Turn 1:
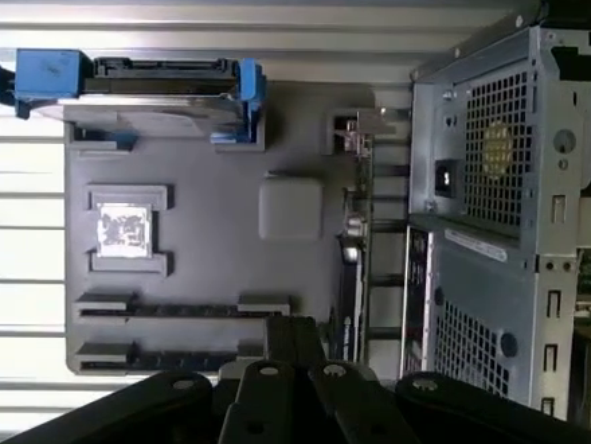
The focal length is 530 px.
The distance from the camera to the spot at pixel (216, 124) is 28 centimetres.
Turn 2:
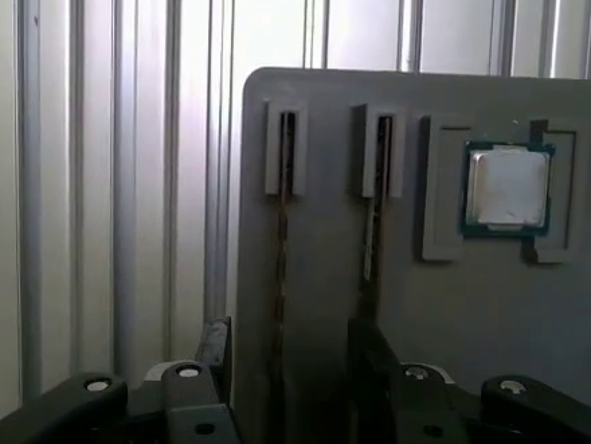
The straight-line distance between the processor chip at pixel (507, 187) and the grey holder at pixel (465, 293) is 5 centimetres.
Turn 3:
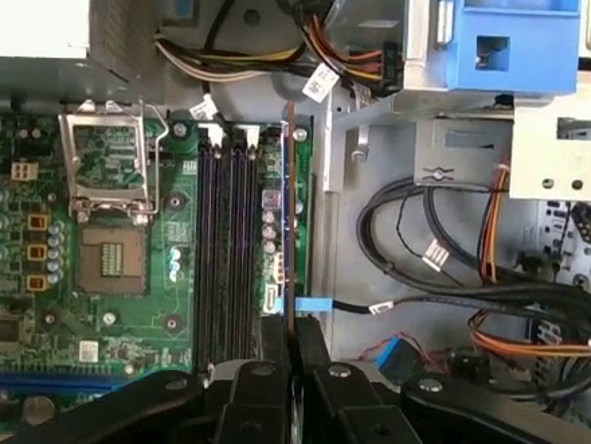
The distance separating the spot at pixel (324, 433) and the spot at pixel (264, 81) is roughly 25 centimetres.
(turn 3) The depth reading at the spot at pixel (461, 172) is 29 centimetres.
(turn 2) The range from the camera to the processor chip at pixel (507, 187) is 21 centimetres.
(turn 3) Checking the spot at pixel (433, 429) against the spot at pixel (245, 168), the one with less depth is the spot at pixel (433, 429).
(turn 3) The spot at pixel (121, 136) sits 31 centimetres from the camera.
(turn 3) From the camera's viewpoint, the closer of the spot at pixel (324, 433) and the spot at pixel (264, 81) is the spot at pixel (324, 433).
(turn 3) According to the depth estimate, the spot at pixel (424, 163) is 29 centimetres from the camera.
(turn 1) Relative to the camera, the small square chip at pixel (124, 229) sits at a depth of 35 centimetres.
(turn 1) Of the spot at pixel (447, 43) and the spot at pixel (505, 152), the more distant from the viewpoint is the spot at pixel (447, 43).
